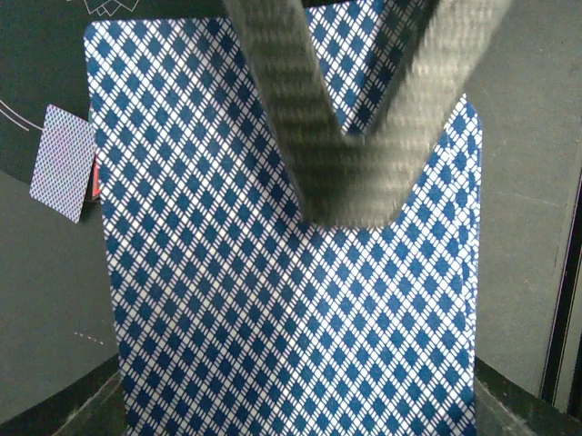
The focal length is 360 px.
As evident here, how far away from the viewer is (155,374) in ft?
0.213

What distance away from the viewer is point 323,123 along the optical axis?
55 millimetres

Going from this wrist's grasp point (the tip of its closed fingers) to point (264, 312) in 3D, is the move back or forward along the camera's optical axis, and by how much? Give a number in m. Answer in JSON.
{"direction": "back", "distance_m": 0.031}

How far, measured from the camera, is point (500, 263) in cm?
23.4

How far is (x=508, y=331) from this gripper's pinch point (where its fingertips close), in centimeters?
20.0

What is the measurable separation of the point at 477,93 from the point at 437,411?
234mm

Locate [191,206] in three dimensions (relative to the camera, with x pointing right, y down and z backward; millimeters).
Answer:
(-17, -2, -62)

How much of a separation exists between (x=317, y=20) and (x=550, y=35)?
9.88 inches

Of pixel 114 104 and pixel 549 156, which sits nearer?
pixel 114 104

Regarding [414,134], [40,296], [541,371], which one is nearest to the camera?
[414,134]

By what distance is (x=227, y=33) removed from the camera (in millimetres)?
60

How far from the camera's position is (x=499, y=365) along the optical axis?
232 millimetres

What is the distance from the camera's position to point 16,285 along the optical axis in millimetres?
319

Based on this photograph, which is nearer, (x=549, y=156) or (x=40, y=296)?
(x=549, y=156)

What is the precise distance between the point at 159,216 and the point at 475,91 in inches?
9.69

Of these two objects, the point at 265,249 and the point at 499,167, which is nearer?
the point at 265,249

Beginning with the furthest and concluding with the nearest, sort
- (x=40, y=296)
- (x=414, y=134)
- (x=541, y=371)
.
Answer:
(x=40, y=296), (x=541, y=371), (x=414, y=134)

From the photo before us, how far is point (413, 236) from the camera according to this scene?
0.063 m

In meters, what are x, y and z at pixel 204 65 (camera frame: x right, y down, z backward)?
(-0.015, -0.026, -0.060)

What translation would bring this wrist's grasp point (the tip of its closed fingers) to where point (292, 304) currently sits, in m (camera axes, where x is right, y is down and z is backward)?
(0.000, -0.018, 0.031)

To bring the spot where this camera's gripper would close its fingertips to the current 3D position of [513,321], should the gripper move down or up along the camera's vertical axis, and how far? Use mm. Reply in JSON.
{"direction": "down", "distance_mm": 33}

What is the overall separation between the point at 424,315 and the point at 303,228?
0.027 metres

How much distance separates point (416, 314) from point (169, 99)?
0.189ft

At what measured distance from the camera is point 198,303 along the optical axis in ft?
0.211

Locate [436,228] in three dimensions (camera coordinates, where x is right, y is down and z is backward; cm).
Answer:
(2.6, 0.1, -6.4)

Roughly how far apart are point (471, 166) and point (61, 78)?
1.192 ft

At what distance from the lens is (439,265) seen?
0.064 m
